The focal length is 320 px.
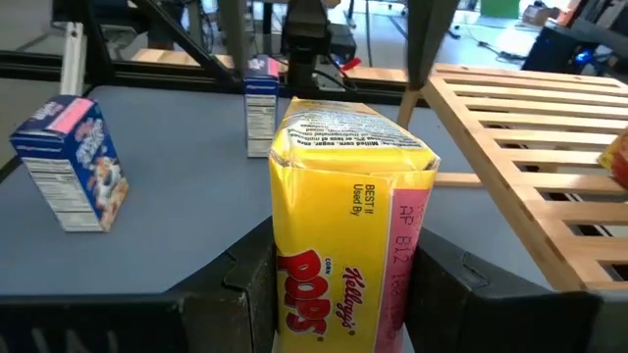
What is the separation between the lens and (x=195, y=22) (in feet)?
4.840

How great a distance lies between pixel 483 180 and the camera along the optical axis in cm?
22.2

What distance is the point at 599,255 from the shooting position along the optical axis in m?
0.162

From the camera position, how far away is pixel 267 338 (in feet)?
0.250

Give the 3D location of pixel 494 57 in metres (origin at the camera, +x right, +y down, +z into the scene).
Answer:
(1.868, -1.189, 3.225)

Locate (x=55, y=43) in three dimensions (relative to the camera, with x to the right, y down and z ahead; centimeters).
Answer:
(-200.4, -101.8, 246.5)

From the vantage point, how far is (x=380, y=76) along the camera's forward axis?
0.686 metres

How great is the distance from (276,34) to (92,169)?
2.791 m

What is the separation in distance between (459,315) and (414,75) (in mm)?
95

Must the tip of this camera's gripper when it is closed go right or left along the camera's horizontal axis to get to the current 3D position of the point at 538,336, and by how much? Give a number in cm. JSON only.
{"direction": "right", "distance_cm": 2.0}

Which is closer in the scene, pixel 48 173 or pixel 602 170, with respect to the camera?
pixel 602 170

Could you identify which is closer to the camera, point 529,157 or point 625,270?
point 625,270

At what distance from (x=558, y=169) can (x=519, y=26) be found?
456.6 cm

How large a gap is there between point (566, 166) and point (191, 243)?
341 mm

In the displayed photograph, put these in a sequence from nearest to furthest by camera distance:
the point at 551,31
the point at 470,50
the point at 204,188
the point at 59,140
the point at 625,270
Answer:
the point at 625,270 → the point at 59,140 → the point at 204,188 → the point at 551,31 → the point at 470,50

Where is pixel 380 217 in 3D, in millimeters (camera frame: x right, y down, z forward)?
(15, 10, 72)

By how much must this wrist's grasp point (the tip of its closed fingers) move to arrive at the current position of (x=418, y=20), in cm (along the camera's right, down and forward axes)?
(3.3, -8.1, 1.9)

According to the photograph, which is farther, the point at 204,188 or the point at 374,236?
the point at 204,188

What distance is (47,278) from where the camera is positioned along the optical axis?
11.55 inches

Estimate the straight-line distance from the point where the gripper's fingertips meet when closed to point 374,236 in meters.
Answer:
0.037

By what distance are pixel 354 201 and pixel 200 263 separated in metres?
0.294

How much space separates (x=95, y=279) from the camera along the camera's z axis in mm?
298

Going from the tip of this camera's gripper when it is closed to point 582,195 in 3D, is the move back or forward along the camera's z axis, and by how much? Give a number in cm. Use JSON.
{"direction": "forward", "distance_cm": 9.8}

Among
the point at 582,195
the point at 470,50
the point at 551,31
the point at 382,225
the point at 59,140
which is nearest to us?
the point at 382,225

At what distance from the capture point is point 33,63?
57.9 centimetres

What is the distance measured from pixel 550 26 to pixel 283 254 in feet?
12.350

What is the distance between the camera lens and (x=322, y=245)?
0.073 meters
